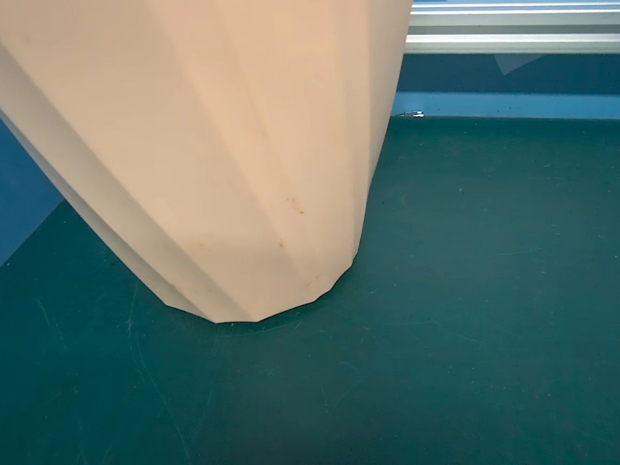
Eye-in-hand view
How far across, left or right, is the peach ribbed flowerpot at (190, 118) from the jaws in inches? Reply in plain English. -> To line the gripper up with the peach ribbed flowerpot at (190, 118), it needs to move 1.7 inches left.
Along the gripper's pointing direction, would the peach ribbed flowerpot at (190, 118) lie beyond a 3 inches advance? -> nope
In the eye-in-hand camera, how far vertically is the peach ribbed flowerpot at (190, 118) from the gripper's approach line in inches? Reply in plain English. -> In the gripper's frame, the peach ribbed flowerpot at (190, 118) sits relative to its pointing line, up or down, at 2.9 inches up.
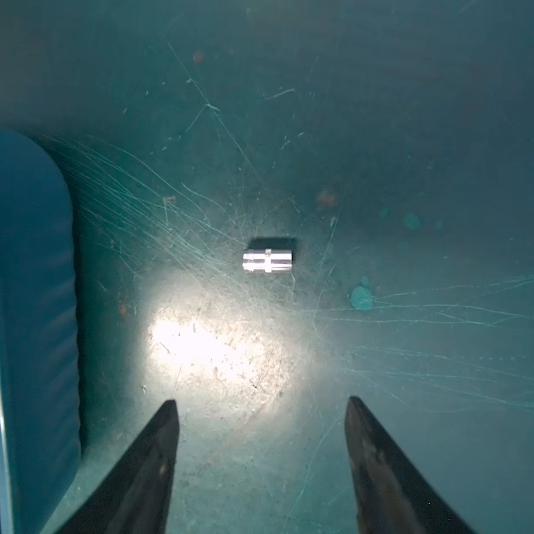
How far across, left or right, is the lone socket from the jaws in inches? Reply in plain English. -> To line the gripper up with the lone socket, it needs to move 0.2 inches right.
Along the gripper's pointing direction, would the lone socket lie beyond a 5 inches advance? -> nope
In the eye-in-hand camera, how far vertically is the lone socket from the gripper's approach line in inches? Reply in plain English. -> In the gripper's frame, the lone socket sits relative to its pointing line, up or down, at 0.6 inches up.
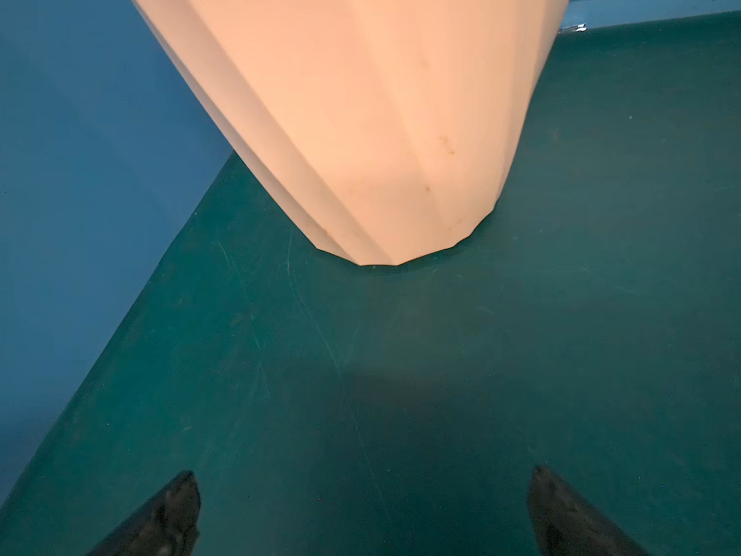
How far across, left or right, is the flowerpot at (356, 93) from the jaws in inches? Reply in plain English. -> To line the gripper up with the flowerpot at (356, 93), it needs to move 0.1 inches left.
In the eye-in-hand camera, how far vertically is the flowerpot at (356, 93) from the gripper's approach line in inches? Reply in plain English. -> In the gripper's frame, the flowerpot at (356, 93) sits relative to its pointing line, up or down, at 3.5 inches up.
